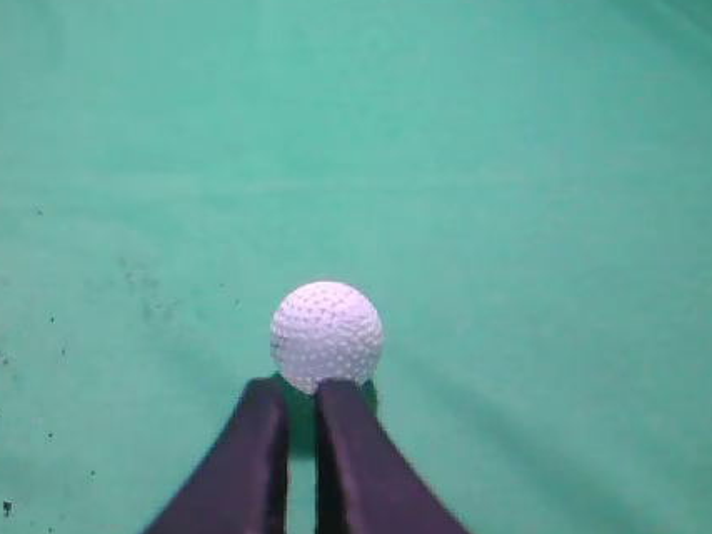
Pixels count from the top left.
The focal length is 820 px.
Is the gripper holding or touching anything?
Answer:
The jaw tips are right by a white dimpled ball, but it isn't clear whether they are touching it.
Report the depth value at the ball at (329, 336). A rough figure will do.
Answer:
Its depth is about 275 mm.
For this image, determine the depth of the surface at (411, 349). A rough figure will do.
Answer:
It's 315 mm away.
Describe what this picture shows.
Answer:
A white dimpled ball is in front of two dark gripper jaws, against a green surface with some dark specks on the left.
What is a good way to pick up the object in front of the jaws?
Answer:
Grip both sides evenly so it doesn't roll away.
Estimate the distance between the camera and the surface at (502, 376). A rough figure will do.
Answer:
Looks like 304 mm.
